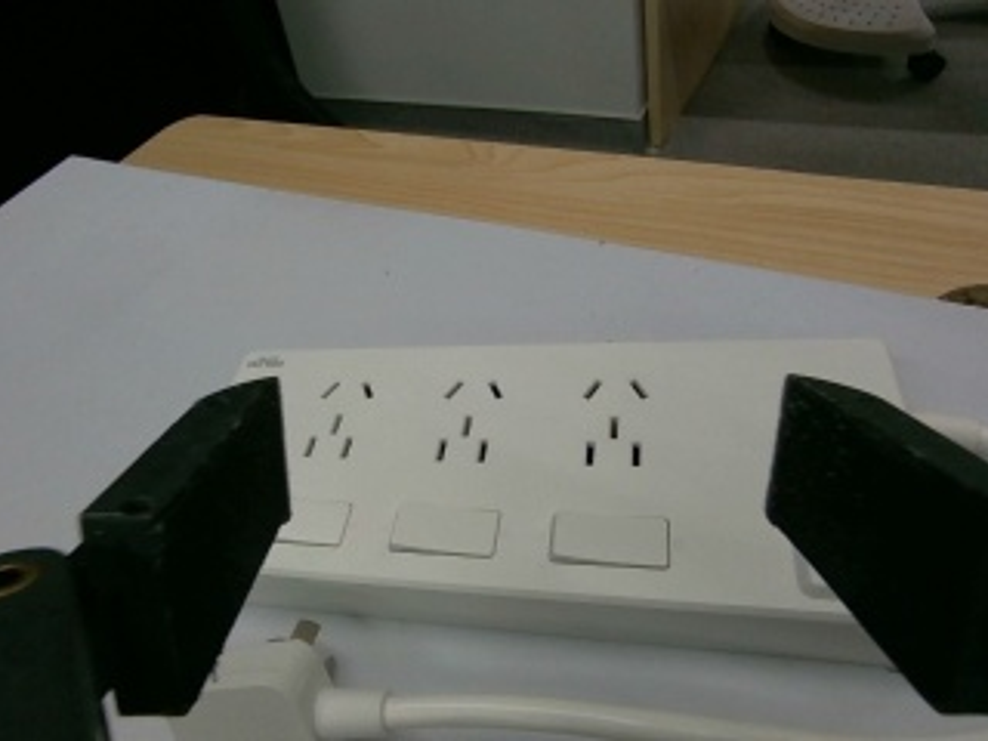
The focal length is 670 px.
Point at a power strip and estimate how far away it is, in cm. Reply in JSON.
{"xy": [557, 477], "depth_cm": 18.6}
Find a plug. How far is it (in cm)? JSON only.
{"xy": [279, 677], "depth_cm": 15.5}
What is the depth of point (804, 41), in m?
1.445
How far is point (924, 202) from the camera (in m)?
0.292
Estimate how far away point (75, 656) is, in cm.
5.1
